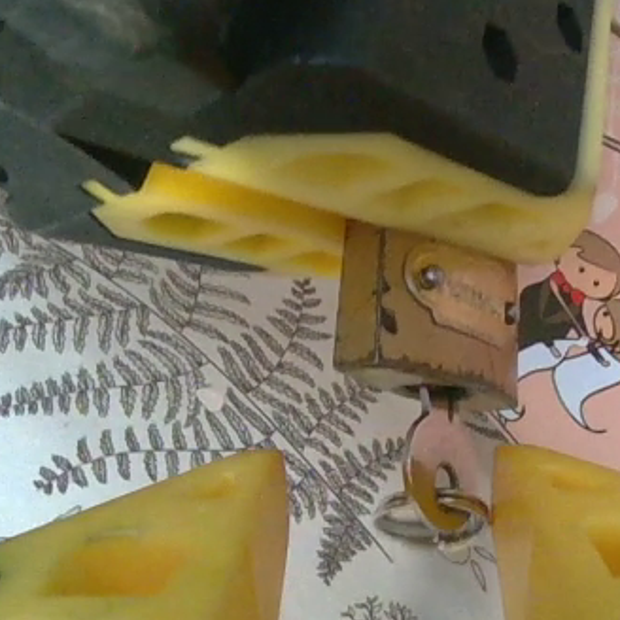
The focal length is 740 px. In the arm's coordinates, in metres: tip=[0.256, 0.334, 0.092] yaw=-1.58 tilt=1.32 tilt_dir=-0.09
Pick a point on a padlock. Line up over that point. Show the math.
Padlock: at (424, 320)
Going straight down, the gripper lands at: (390, 486)
Gap right in the image ≈ -0.002 m
Gap up in the image ≈ 0.010 m
Image right, in the arm's axes = (cos(yaw), sin(yaw)) = (cos(-1.58), sin(-1.58)) = (-0.009, -1.000)
Image up, in the arm's axes = (-sin(yaw), cos(yaw)) = (1.000, -0.009)
Move = gap right · image right + gap up · image up = -0.002 · (-0.009, -1.000) + 0.010 · (1.000, -0.009) = (0.010, 0.002) m
New position = tip + move = (0.256, 0.334) + (0.010, 0.002) = (0.266, 0.336) m
Distance to move = √(0.010² + 0.002²) = 0.010 m
Lined up to begin with (within 0.02 m)? 0.010 < 0.02, so yes
